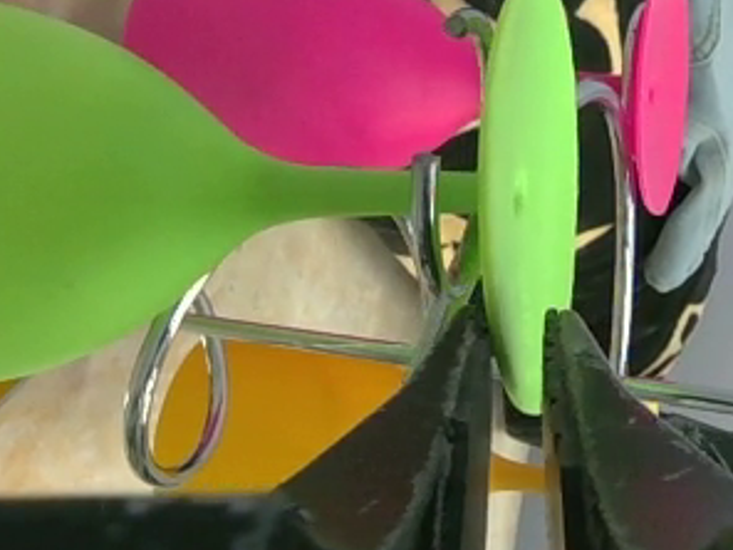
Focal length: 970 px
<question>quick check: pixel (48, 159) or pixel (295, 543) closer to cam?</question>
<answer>pixel (295, 543)</answer>
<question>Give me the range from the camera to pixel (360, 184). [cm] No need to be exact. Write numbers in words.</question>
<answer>seventeen centimetres</answer>
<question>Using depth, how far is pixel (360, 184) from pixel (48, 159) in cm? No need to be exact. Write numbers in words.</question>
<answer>five centimetres</answer>
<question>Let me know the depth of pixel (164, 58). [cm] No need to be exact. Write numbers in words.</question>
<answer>thirty-one centimetres</answer>
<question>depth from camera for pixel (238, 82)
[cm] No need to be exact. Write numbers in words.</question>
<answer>thirty centimetres</answer>
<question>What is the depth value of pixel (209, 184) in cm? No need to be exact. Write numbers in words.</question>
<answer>seventeen centimetres</answer>
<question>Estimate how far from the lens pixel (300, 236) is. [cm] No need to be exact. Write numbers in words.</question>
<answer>fifty-eight centimetres</answer>
